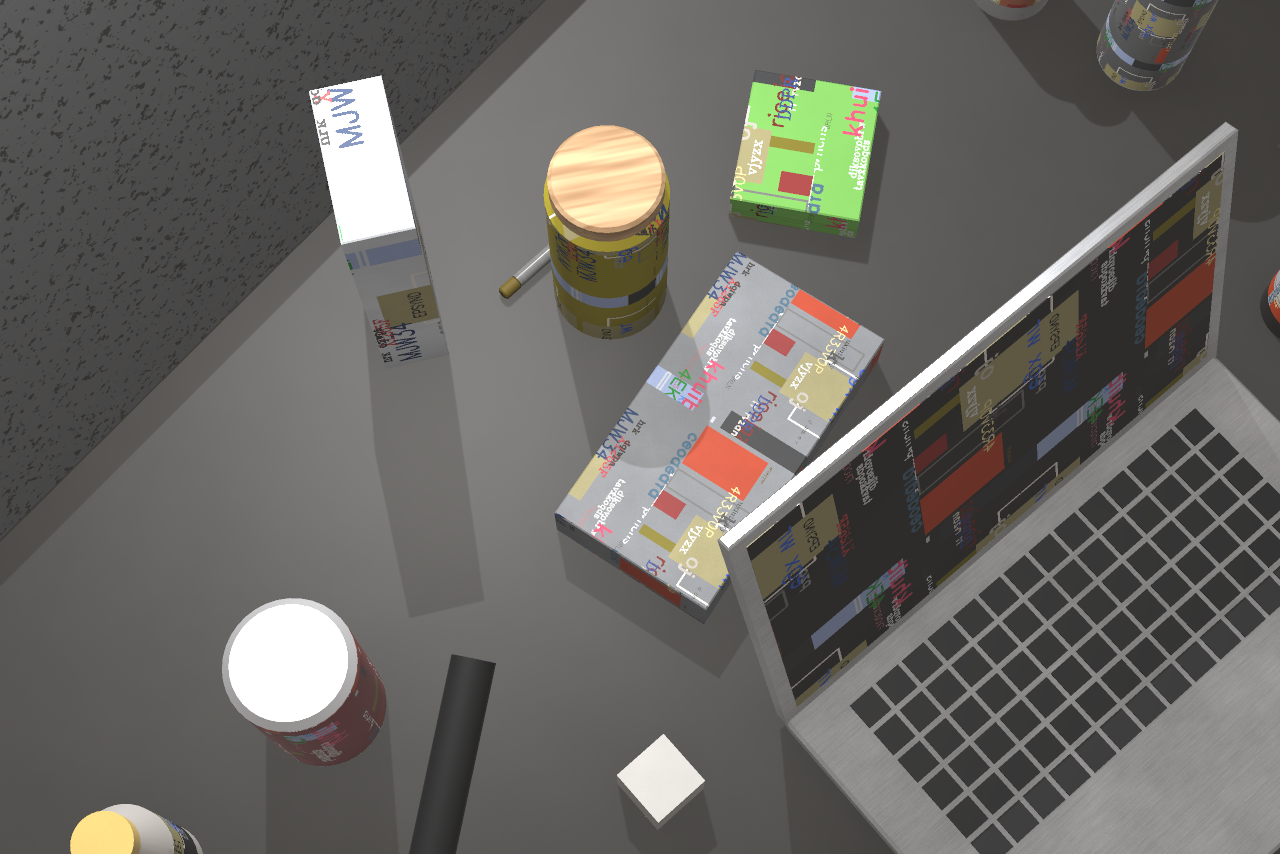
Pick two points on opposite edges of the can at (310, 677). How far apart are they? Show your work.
Real size: about 6.3 cm
Opposite edges: (259, 729), (353, 635)
Apparent size = sqrt((353 - 259)^2 + (729 - 635)^2) = 133 px
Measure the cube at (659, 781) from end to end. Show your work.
Real size: about 3.4 cm
Opposite edges: (635, 803), (685, 759)
Apparent size = sqrt((685 - 635)^2 + (803 - 759)^2) = 67 px
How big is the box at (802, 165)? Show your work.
Real size: about 9.0 cm
Opposite edges: (792, 226), (817, 80)
Apparent size = sqrt((817 - 792)^2 + (226 - 80)^2) = 148 px
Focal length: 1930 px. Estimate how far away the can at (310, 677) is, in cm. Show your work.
Depth = focal length * real size / apparent size = 1930 * 6.3 / 133 = 91.4 cm
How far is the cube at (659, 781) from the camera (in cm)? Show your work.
Depth = focal length * real size / apparent size = 1930 * 3.4 / 67 = 97.9 cm
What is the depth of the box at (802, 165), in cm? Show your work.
Depth = focal length * real size / apparent size = 1930 * 9.0 / 148 = 117.4 cm
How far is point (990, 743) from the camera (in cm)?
103.3
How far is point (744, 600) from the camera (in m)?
0.914
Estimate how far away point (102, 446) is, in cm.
109.9
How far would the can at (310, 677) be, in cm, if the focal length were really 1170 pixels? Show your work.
Depth = focal length * real size / apparent size = 1170 * 6.3 / 133 = 55.4 cm
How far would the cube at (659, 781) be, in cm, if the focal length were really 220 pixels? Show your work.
Depth = focal length * real size / apparent size = 220 * 3.4 / 67 = 11.2 cm
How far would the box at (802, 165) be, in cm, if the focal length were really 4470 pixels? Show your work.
Depth = focal length * real size / apparent size = 4470 * 9.0 / 148 = 271.8 cm
